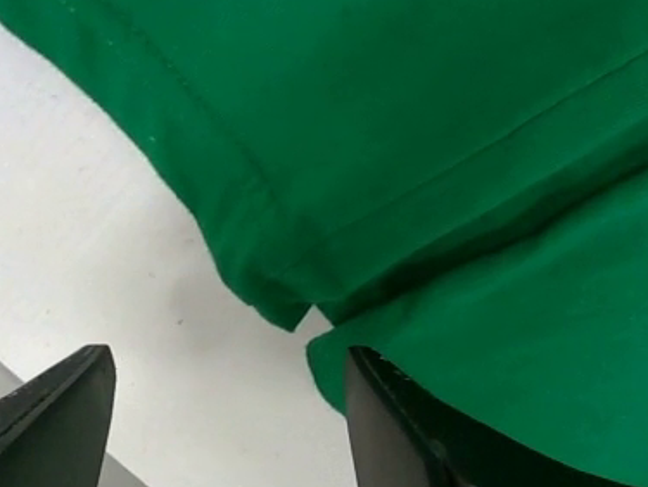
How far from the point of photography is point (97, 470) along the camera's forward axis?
5.19 inches

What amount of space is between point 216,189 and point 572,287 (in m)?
0.079

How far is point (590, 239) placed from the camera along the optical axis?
0.139m

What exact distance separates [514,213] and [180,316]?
9.8cm

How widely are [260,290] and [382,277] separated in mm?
28

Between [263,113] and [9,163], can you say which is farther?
[9,163]

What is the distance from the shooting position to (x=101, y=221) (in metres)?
0.179

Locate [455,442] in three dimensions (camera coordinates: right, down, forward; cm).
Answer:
(1.7, 2.6, 8.9)

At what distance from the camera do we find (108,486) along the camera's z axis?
29.8 cm

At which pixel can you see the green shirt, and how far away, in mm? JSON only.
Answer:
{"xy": [484, 106], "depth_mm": 130}

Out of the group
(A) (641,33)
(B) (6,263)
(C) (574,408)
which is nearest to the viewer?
(A) (641,33)

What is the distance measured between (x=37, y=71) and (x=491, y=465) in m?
0.134

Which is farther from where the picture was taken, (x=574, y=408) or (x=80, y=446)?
(x=574, y=408)

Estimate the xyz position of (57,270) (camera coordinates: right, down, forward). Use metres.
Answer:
(-0.080, 0.008, 0.196)

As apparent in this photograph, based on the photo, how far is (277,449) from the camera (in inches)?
8.45

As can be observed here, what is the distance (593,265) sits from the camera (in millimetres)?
142

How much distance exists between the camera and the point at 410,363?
0.166 metres

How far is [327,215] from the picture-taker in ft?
0.486
